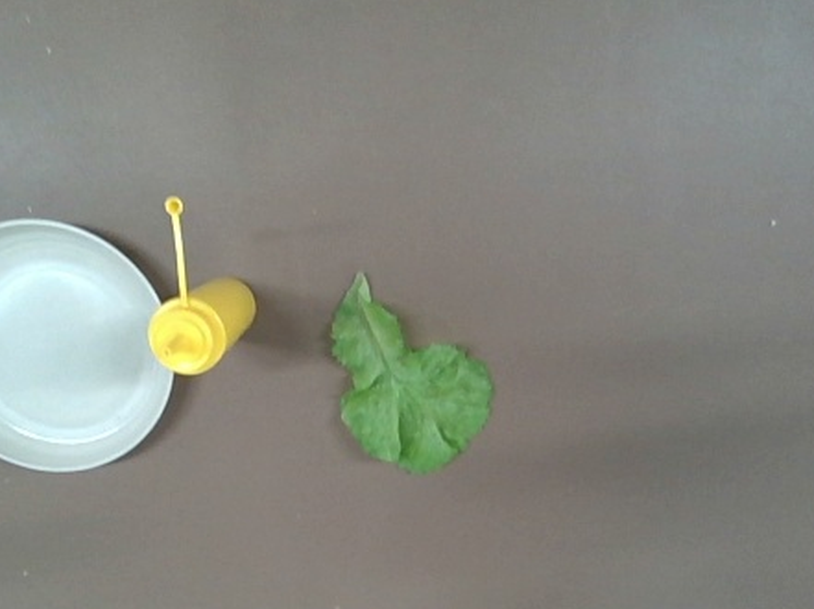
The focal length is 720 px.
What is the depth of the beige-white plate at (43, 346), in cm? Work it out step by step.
True size ≈ 20.1 cm
Edges: (44, 220), (44, 471)
Size in pixels = 471 − 220 = 251 px
Distance = focal length × true size ÷ size in pixels = 720 × 20.1 ÷ 251 = 57.7 cm
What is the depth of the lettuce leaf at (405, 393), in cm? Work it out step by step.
True size ≈ 14.2 cm
Edges: (331, 338), (469, 440)
Size in pixels = √((469 − 331)² + (440 − 338)²) = 172 px
Distance = focal length × true size ÷ size in pixels = 720 × 14.2 ÷ 172 = 59.4 cm
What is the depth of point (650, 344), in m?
0.581
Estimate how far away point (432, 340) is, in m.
0.578
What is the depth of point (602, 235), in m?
0.556
